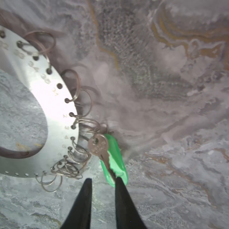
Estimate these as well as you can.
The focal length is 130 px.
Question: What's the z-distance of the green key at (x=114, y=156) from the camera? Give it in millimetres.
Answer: 108

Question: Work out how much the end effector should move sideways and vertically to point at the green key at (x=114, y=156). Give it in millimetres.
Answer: 11 to the right, 7 up

